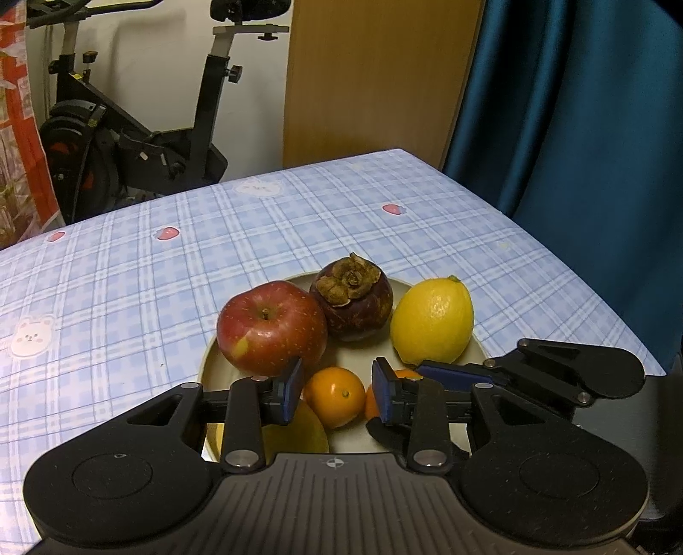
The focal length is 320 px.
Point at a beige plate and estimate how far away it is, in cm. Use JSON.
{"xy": [209, 363], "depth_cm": 18.0}
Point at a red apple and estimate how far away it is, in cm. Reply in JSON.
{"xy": [271, 327], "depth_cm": 16.5}
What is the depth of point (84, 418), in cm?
15.6
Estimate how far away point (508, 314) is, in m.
0.267
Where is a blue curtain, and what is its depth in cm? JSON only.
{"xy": [576, 107], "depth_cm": 27.8}
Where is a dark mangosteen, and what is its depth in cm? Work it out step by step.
Pixel: (352, 305)
Endpoints: (335, 261), (372, 332)
Span in pixels = √((372 - 335)² + (332 - 261)²) = 80 px
Real span ≈ 5.2 cm
Depth = focal length · real span / span in pixels = 320 · 5.2 / 80 = 20.8 cm
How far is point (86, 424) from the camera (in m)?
0.154
